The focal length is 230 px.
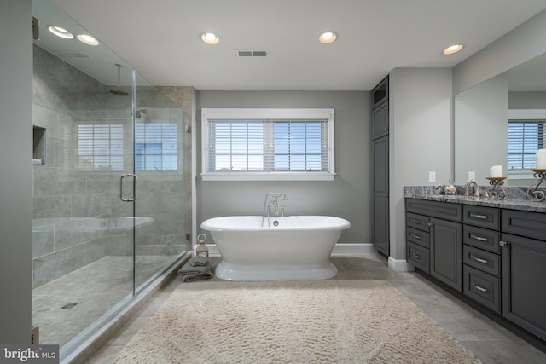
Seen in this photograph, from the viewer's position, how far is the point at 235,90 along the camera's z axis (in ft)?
11.2

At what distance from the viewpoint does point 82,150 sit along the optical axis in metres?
2.22

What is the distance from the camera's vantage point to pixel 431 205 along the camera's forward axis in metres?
2.35

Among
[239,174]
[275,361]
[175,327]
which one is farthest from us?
[239,174]

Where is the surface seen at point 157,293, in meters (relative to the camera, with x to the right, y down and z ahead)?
(-1.12, 1.09, 2.23)

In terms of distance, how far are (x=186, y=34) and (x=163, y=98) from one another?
0.98 metres

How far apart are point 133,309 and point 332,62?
3074mm

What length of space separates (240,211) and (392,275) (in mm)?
2111

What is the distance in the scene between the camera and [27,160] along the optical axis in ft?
3.05

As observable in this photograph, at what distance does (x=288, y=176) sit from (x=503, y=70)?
2483 millimetres

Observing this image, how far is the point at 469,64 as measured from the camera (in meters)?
2.52

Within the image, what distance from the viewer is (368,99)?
3.45 metres

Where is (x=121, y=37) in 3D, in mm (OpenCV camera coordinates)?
(-1415, -1355, 2150)

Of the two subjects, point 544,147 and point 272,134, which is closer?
point 544,147

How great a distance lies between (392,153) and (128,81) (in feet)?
9.73

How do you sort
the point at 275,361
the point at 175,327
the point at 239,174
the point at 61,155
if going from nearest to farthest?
the point at 275,361 < the point at 175,327 < the point at 61,155 < the point at 239,174

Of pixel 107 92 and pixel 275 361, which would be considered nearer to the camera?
pixel 275 361

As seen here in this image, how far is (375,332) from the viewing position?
63.6 inches

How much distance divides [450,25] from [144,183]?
3.22 metres

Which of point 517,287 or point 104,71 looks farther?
point 104,71

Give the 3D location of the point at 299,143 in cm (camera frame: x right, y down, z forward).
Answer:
(39, -58, 346)

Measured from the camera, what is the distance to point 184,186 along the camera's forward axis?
3227mm

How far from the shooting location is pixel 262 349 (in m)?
1.45
